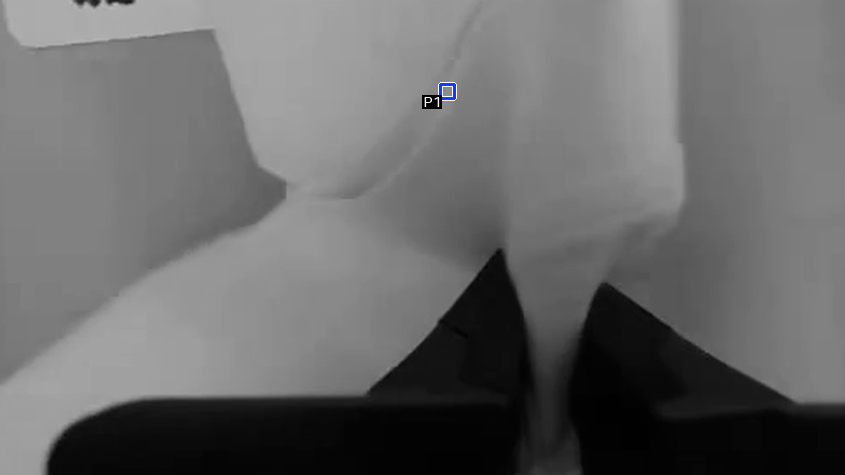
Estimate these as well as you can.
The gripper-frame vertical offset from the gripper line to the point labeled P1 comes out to 2.8 centimetres up.
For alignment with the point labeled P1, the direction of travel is left.
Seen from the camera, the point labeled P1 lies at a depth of 13.5 centimetres.
